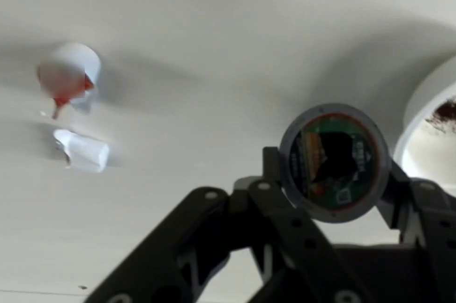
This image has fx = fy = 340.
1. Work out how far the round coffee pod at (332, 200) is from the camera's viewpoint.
14.5 cm
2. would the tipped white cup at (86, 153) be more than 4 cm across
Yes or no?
No
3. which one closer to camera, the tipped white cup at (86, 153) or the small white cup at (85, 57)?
The small white cup
